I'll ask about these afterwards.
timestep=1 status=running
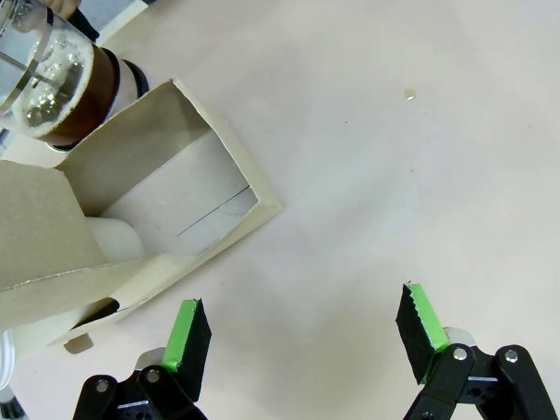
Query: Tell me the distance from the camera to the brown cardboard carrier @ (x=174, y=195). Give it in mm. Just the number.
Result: 251
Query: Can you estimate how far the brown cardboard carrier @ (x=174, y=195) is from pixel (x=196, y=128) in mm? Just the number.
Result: 55
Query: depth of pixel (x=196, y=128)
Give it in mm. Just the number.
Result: 237
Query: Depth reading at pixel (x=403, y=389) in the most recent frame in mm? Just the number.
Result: 215
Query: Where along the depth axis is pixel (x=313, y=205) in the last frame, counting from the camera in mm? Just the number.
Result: 236
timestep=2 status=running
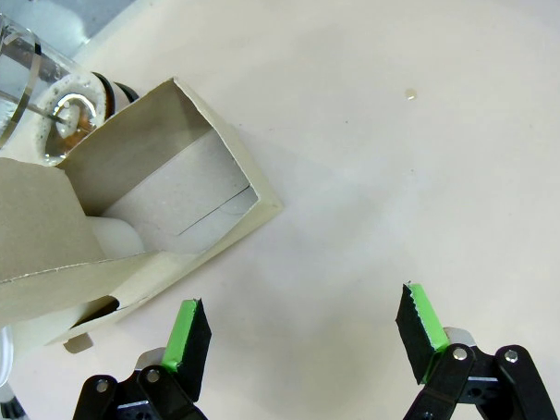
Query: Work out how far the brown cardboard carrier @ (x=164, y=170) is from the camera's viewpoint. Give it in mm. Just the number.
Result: 254
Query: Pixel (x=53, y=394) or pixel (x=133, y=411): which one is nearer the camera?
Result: pixel (x=133, y=411)
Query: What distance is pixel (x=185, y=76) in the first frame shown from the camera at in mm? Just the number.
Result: 259
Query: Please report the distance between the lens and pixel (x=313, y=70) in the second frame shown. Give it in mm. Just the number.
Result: 243
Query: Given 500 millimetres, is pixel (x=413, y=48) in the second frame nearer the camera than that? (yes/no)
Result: yes
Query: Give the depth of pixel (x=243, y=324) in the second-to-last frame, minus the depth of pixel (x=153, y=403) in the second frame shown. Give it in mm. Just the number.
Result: 159
